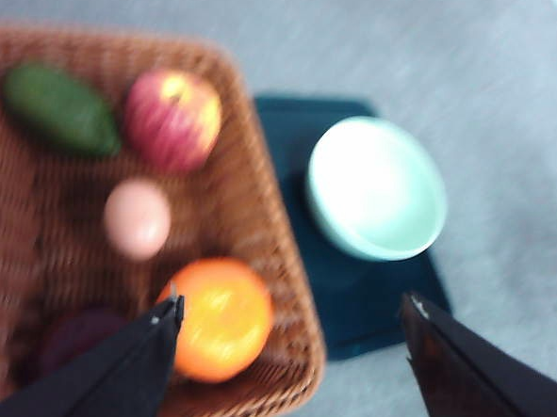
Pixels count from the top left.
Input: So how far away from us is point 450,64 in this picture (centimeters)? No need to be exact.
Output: Approx. 61 cm
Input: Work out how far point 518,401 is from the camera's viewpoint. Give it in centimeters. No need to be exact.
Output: Approx. 7 cm
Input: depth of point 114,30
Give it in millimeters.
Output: Approx. 409 mm
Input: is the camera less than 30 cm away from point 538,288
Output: No
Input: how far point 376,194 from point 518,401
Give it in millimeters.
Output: Approx. 373 mm
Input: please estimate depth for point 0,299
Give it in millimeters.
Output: Approx. 245 mm
